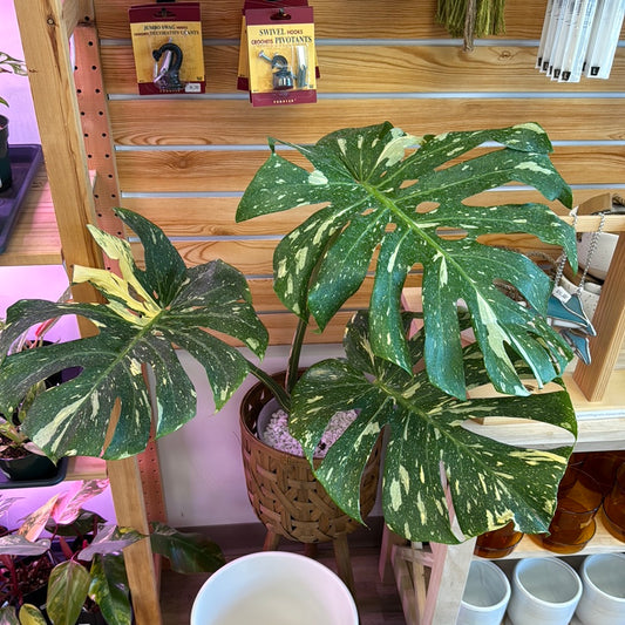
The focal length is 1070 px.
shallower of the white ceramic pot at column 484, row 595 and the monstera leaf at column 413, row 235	the monstera leaf
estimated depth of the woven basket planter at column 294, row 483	1.97 m
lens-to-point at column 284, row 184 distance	1.62 m
